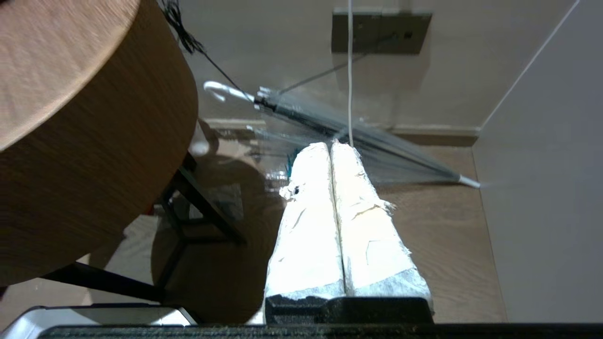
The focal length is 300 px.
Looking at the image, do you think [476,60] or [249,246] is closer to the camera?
[476,60]

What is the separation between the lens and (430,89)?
701 millimetres

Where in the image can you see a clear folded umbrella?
(357,136)

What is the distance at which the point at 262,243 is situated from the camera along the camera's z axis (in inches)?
30.61

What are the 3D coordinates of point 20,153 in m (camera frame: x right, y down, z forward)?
(-0.197, -0.012, 0.210)

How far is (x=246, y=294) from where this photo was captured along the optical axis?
0.724 meters

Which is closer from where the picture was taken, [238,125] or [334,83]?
[334,83]

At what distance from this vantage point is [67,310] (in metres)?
0.461

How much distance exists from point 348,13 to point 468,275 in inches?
25.35

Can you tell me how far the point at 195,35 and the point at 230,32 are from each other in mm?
75

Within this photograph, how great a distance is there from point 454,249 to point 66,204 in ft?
2.538

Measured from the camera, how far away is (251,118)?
33.66 inches

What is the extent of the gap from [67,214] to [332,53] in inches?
20.92

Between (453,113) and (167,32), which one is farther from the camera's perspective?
(453,113)

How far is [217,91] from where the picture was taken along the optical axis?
710mm

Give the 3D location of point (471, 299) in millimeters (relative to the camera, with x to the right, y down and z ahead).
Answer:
(392, 299, 694)

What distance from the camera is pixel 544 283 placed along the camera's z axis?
0.556 meters

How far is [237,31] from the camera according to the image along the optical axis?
1.957 ft
